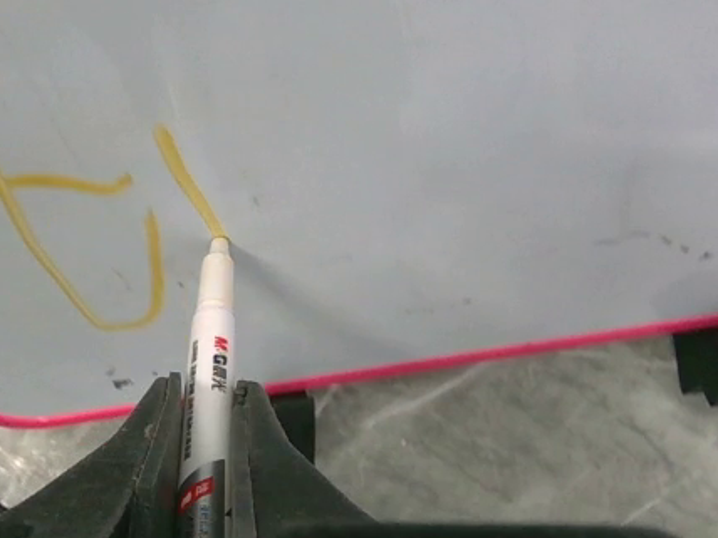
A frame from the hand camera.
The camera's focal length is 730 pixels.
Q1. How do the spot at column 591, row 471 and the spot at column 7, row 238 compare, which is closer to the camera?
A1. The spot at column 7, row 238.

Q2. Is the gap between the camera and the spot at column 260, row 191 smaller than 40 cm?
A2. Yes.

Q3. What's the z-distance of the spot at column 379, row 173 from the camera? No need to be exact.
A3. ~18 cm.

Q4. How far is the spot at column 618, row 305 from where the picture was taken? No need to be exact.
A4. ~25 cm.

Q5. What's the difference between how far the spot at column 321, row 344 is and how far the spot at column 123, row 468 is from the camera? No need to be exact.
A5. ~14 cm.

